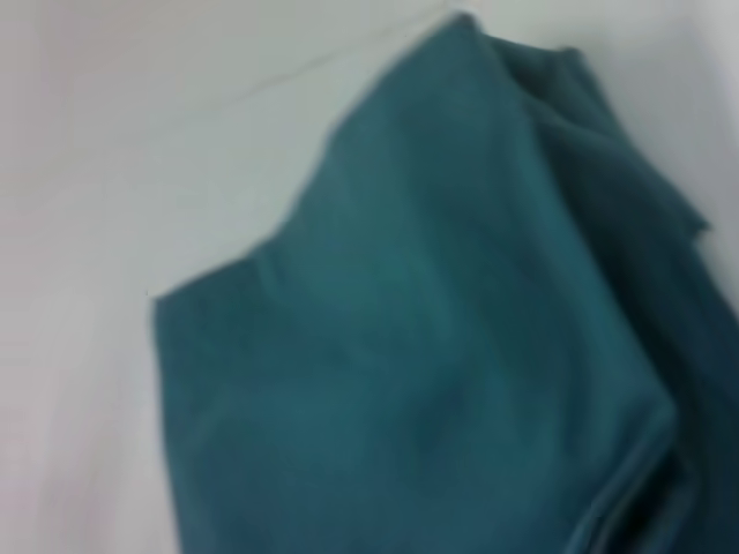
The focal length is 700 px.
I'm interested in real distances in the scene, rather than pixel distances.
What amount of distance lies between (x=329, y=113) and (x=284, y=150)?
3.5 cm

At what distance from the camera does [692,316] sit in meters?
0.236

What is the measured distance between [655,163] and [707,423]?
0.097 metres

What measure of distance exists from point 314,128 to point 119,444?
0.717 ft

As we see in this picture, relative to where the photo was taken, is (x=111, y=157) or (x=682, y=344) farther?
(x=111, y=157)

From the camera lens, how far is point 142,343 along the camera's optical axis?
0.428m

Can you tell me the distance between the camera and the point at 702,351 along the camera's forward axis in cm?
23.2

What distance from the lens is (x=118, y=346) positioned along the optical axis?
0.443m

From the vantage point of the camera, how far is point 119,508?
0.402 metres

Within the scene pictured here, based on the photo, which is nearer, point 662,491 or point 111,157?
point 662,491

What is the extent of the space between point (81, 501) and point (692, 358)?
0.358 meters

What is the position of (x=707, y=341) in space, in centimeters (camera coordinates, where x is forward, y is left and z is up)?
(23.3, -10.9, -2.0)

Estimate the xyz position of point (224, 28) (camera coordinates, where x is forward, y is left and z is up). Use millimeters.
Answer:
(458, 99, 164)

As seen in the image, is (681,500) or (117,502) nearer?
(681,500)

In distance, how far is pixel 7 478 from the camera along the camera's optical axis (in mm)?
486

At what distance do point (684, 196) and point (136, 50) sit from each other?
416mm

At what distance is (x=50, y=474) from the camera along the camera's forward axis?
1.489 ft

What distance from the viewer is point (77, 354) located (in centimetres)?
46.9

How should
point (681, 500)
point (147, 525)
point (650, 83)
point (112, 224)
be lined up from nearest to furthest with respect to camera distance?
point (681, 500), point (650, 83), point (147, 525), point (112, 224)

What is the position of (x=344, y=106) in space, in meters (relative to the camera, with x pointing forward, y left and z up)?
(0.372, 0.017, 0.092)

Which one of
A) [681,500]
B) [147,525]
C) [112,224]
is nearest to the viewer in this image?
[681,500]

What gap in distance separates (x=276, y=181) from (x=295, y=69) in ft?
0.223

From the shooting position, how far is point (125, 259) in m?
0.462
